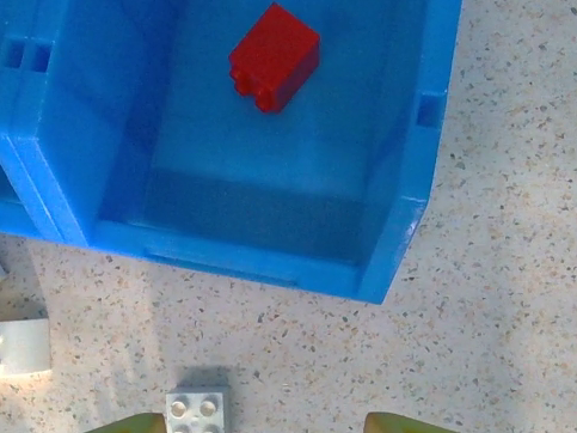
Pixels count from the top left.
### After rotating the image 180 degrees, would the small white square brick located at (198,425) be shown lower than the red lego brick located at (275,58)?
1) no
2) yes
1

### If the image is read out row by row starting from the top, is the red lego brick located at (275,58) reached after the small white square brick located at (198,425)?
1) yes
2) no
2

